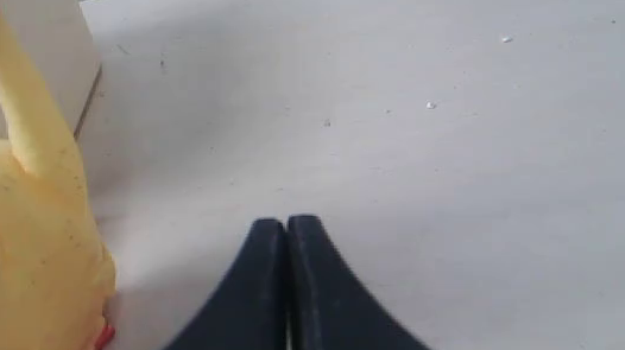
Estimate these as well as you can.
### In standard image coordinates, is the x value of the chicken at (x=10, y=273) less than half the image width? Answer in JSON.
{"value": "yes"}

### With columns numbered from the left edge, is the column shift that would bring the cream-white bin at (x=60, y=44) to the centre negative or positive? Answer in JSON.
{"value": "positive"}

